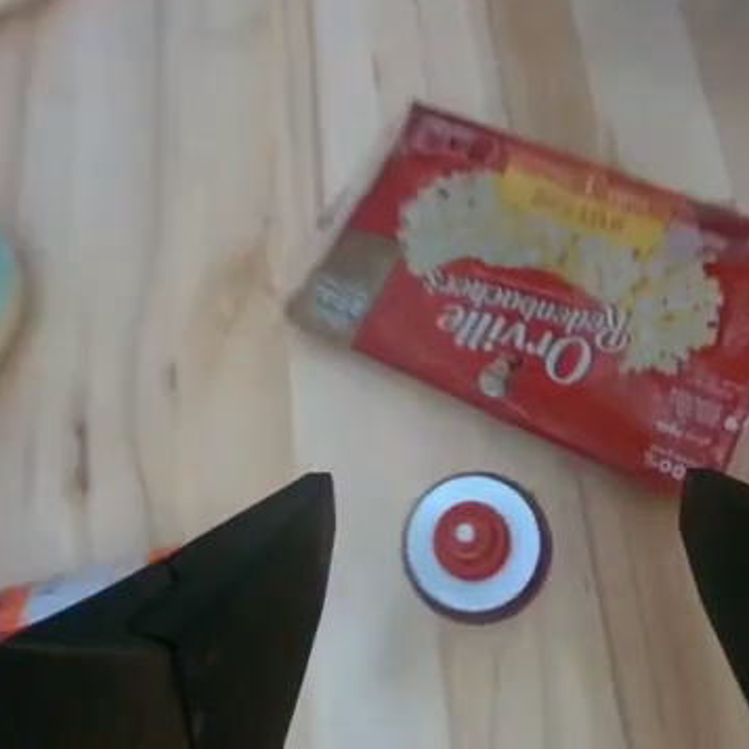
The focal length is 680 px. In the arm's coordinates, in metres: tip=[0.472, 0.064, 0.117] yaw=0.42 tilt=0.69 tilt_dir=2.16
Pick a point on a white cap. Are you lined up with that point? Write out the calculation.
White cap: at (477, 548)
Spot straight below the gripper: (525, 519)
Error right in the picture ≈ -0.009 m
Error up in the picture ≈ -0.006 m
Picture right, in the arm's axes = (cos(yaw), sin(yaw)) = (cos(0.42), sin(0.42)) = (0.913, 0.408)
Picture up, in the arm's axes = (-sin(yaw), cos(yaw)) = (-0.408, 0.913)
Move = error right * picture right + error up * picture up = -0.009 * (0.913, 0.408) + (-0.006) * (-0.408, 0.913) = (-0.006, -0.009) m
Target = tip + move = (0.472, 0.064) + (-0.006, -0.009) = (0.466, 0.055) m
Distance to move = sqrt((-0.006)^2 + (-0.009)^2) = 0.011 m
Lined up (within 0.02 m)? 0.011 < 0.02, so yes
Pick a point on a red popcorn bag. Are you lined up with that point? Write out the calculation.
Red popcorn bag: at (567, 290)
Spot straight below the gripper: (525, 519)
Error right in the picture ≈ 0.014 m
Error up in the picture ≈ 0.089 m
Picture right, in the arm's axes = (cos(yaw), sin(yaw)) = (cos(0.42), sin(0.42)) = (0.913, 0.408)
Picture up, in the arm's axes = (-sin(yaw), cos(yaw)) = (-0.408, 0.913)
Move = error right * picture right + error up * picture up = 0.014 * (0.913, 0.408) + 0.089 * (-0.408, 0.913) = (-0.024, 0.087) m
Target = tip + move = (0.472, 0.064) + (-0.024, 0.087) = (0.448, 0.151) m
Distance to move = sqrt((-0.024)^2 + 0.087^2) = 0.090 m
Lined up (within 0.02 m)? 0.090 >= 0.02, so no
